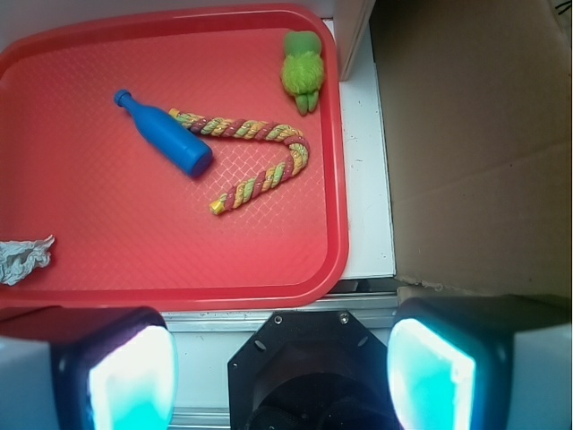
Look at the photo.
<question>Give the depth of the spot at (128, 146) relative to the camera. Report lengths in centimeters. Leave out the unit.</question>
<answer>29.7</answer>
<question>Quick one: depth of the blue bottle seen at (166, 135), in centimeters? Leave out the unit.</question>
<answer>26.9</answer>
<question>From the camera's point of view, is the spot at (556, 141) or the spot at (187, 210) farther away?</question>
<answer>spot at (187, 210)</answer>
